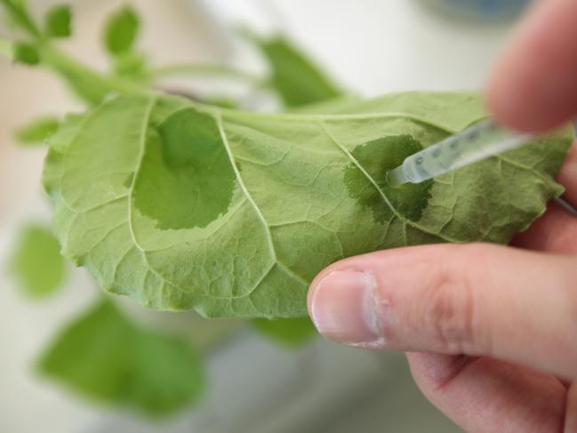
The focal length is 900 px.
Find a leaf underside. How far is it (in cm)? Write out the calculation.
Pixel: (271, 196)
Opposite edges: (58, 210), (556, 171)
Apparent size = sqrt((556 - 58)^2 + (210 - 171)^2) = 500 px
Real size: about 10.0 cm
Depth = focal length * real size / apparent size = 900 * 10.0 / 500 = 18.0 cm
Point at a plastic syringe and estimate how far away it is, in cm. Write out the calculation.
Pixel: (458, 151)
Opposite edges: (387, 178), (529, 133)
Apparent size = sqrt((529 - 387)^2 + (178 - 133)^2) = 149 px
Real size: about 2.8 cm
Depth = focal length * real size / apparent size = 900 * 2.8 / 149 = 16.9 cm
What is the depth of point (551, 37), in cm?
13.4
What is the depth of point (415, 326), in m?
0.160
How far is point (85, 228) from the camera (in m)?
0.177
